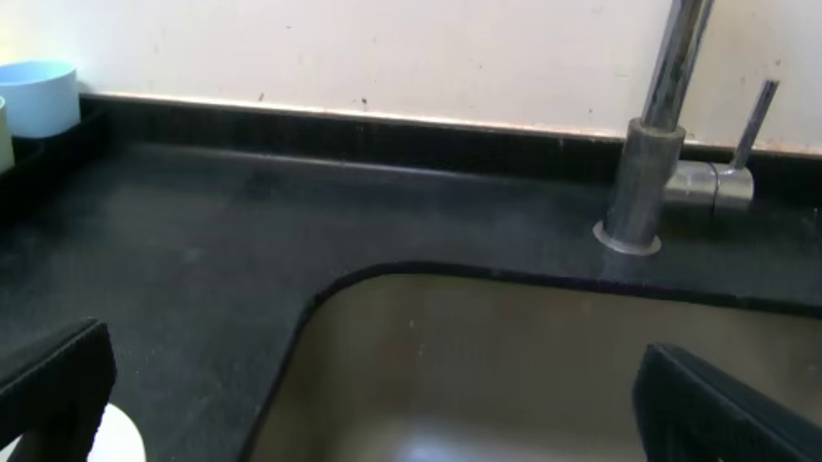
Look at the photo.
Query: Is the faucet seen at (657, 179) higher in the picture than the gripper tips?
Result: Yep.
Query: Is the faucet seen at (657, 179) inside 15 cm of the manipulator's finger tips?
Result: Nope.
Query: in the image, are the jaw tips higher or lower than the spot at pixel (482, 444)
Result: Higher.
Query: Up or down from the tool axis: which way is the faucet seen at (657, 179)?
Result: Down.
